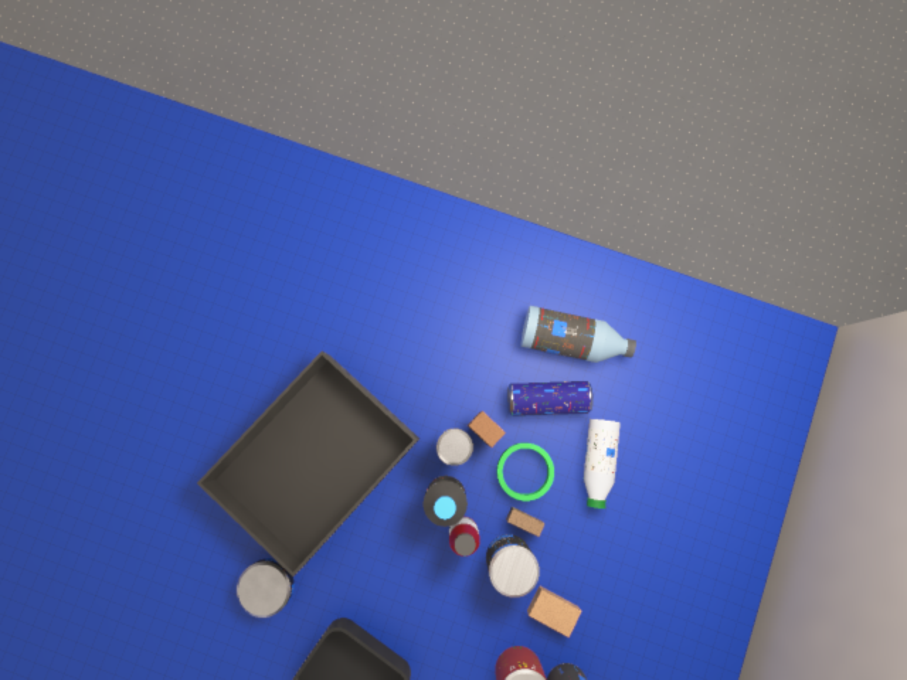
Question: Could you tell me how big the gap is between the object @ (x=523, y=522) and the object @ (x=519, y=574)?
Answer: 1.7 centimetres

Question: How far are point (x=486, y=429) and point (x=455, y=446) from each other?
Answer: 6.0 centimetres

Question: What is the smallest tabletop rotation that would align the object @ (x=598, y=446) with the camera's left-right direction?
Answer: 82 deg

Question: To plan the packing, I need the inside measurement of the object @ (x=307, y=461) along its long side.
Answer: 27.0 centimetres

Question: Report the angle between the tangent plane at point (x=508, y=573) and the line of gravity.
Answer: 90 deg

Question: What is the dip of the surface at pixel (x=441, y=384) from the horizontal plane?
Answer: 0 deg

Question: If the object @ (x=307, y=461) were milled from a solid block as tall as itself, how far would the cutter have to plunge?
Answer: 6.8 centimetres

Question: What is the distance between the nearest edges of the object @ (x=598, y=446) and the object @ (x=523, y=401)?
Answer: 1.0 centimetres

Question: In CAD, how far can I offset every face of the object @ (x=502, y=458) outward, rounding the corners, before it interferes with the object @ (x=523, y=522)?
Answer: 1.6 centimetres

